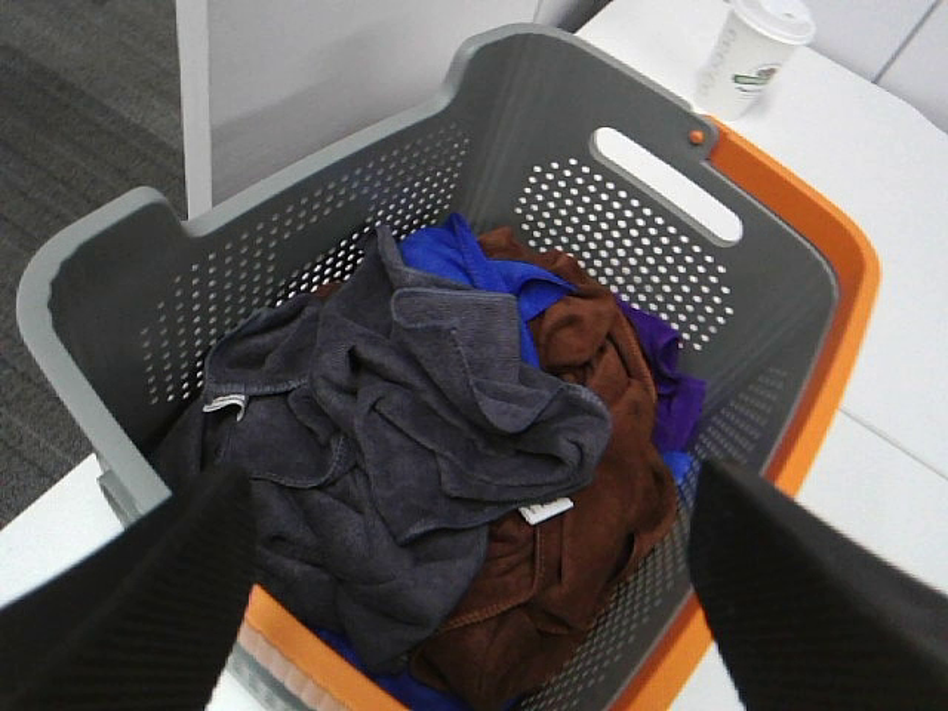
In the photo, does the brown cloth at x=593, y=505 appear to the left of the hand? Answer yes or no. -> no
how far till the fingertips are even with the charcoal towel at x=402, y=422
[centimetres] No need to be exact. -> 23
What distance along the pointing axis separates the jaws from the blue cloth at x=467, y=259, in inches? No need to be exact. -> 14
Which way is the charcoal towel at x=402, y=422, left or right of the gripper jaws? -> left
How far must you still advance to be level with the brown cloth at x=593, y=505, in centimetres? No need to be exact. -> 23
